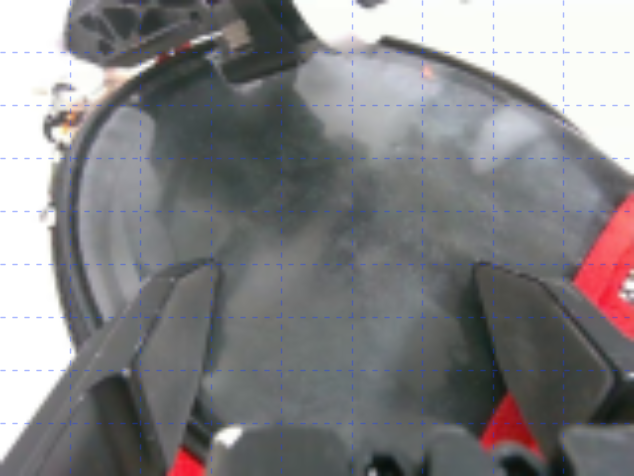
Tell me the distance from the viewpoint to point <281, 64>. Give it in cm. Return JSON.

{"value_cm": 12.0}

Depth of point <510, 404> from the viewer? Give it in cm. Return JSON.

{"value_cm": 9.0}

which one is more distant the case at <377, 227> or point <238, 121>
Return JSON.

{"value": "point <238, 121>"}

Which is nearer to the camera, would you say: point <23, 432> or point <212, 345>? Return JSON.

{"value": "point <23, 432>"}

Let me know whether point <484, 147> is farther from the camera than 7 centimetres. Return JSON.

{"value": true}

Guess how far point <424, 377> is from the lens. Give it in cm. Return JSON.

{"value_cm": 9.6}

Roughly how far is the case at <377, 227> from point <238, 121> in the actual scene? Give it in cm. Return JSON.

{"value_cm": 6.5}

